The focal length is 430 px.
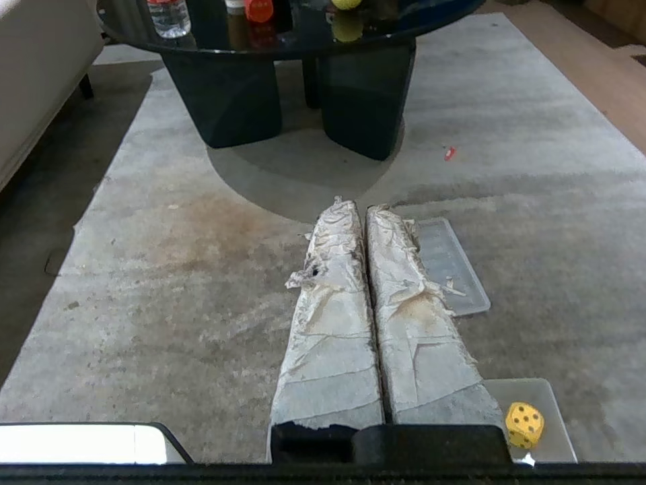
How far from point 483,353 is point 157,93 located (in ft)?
4.838

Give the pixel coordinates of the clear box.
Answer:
(547,405)

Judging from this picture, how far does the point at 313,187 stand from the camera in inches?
46.13

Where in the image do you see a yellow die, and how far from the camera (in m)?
(524,425), 0.653 m

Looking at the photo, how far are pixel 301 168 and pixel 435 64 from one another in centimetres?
81.5

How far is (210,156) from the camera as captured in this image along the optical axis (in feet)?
4.287

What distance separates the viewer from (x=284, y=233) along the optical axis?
105.5 centimetres

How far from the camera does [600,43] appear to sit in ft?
5.712

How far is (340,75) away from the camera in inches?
44.08

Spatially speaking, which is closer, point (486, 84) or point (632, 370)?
point (632, 370)

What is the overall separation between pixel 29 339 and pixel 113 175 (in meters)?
0.553

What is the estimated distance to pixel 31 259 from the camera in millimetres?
1046

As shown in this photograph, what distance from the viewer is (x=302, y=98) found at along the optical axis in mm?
1514

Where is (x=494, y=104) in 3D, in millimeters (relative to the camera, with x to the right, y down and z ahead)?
(575, -462, 1441)

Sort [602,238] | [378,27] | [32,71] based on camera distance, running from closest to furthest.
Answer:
1. [378,27]
2. [602,238]
3. [32,71]

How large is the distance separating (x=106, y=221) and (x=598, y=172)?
4.326 feet

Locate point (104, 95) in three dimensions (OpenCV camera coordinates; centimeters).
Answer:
(-83.8, -56.2, 164.4)

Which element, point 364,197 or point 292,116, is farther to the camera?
point 292,116

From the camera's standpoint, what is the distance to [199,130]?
1285 mm
